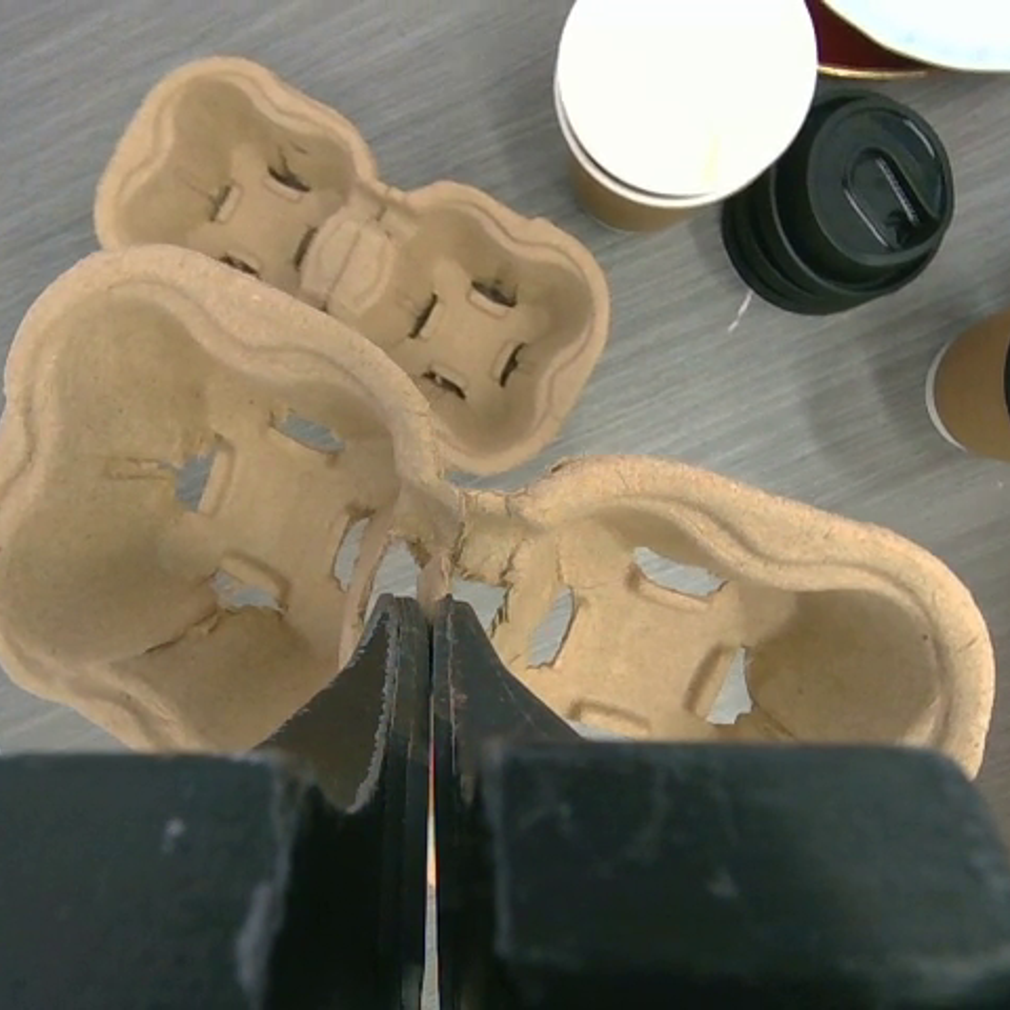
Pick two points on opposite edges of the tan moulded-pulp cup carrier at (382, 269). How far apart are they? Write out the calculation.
Real size ≈ 21.2 cm
Opposite edges: (138, 114), (576, 393)
Size in the image = sqrt((576 - 138)^2 + (393 - 114)^2) = 519 px
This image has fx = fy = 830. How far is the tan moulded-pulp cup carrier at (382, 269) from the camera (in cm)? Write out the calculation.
Distance = focal length * real size / size in the image = 830 * 21.2 / 519 = 33.9 cm
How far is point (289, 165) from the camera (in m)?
0.365
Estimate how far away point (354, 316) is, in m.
0.336
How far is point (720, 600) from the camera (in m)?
0.184
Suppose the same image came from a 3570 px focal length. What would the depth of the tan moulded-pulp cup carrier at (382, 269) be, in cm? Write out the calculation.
Distance = focal length * real size / size in the image = 3570 * 21.2 / 519 = 145.8 cm
